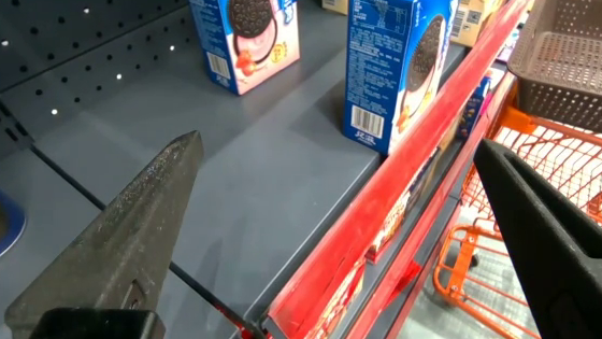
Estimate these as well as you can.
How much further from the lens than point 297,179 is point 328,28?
144 millimeters

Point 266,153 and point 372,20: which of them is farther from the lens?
point 266,153

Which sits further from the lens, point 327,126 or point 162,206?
point 327,126

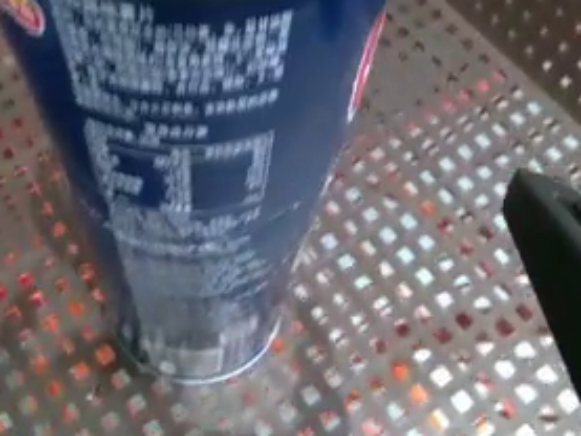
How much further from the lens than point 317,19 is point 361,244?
208 millimeters

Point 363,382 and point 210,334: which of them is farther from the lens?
point 363,382

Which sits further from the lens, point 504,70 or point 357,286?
point 504,70

